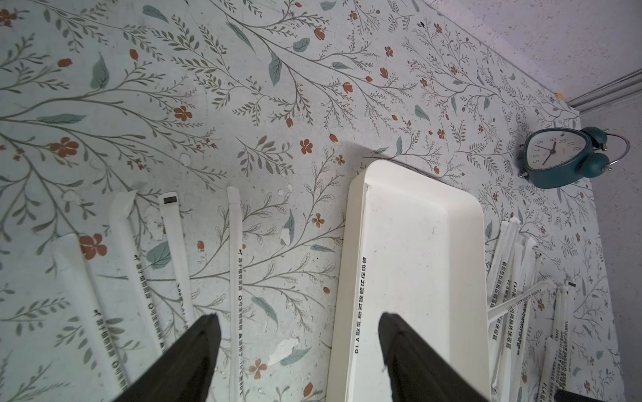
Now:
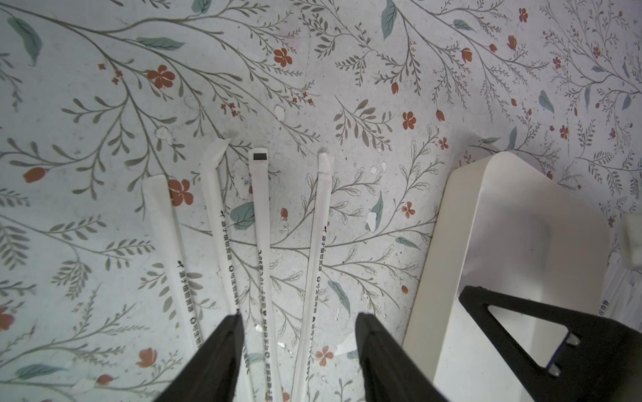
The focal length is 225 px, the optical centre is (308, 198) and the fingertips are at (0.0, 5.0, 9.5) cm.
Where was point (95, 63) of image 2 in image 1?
out of view
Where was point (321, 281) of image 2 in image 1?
[244, 299]
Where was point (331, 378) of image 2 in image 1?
[268, 388]
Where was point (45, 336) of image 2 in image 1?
out of view
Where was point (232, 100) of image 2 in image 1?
[137, 156]
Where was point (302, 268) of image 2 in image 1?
[224, 291]
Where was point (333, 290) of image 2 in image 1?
[258, 305]
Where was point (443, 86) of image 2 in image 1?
[331, 114]
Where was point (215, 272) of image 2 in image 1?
[136, 313]
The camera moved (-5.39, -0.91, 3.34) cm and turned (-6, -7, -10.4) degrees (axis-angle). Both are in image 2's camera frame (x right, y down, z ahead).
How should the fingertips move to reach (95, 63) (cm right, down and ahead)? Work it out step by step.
Match in image 1: out of view, so can't triangulate
Depth by eye ≈ 14.0 cm
Right of the camera ≈ -13.3 cm
Down from the camera ≈ -7.9 cm
From the fingertips = (right, down, depth) - fingertips = (-13.3, -7.9, 14.0) - (0.0, 5.0, 9.5) = (-13.3, -12.9, 4.5) cm
Between the fingers? no
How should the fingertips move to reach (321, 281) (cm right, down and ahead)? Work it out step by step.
Match in image 1: (244, 299)
Lens distortion: small
Without the rotation = (244, 299) rotated by (6, 7, 10.4) degrees = (261, 260)
Disparity in x = 261 - 321 = -60 px
Pixels from centre = 261 - 308 = -47 px
Depth = (focal length · move right - pixels from centre · move ahead) / disparity = (225 · (-5.39) - (-47) · 3.34) / (-60) = (-1212.75 - (-156.98)) / (-60) = -1055.77 / (-60) = 17.6 cm
Right of the camera ≈ 1.0 cm
Down from the camera ≈ 6.0 cm
From the fingertips = (right, down, depth) - fingertips = (1.0, 6.0, 17.6) - (0.0, 5.0, 9.5) = (1.0, 1.0, 8.1) cm
Between the fingers? no
